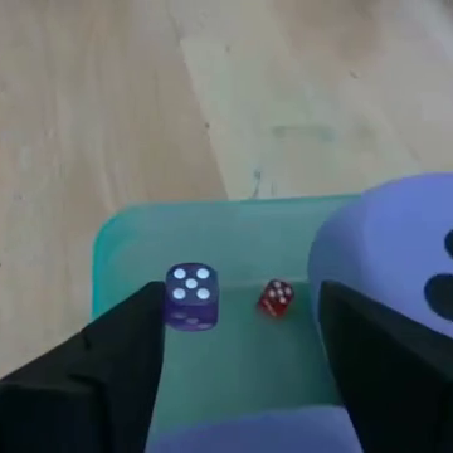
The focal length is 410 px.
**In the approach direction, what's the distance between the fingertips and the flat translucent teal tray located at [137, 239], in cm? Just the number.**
10.1

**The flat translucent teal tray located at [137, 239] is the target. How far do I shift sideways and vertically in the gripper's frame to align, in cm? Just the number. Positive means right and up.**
(-4.4, -2.6)

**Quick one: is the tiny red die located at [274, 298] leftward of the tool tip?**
No.

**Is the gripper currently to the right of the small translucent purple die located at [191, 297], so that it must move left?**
Yes.

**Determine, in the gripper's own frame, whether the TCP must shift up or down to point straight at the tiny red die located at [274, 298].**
down

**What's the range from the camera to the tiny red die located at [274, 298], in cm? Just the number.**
20.3

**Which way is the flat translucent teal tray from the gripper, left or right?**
left

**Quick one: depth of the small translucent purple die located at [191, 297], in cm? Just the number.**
10.0

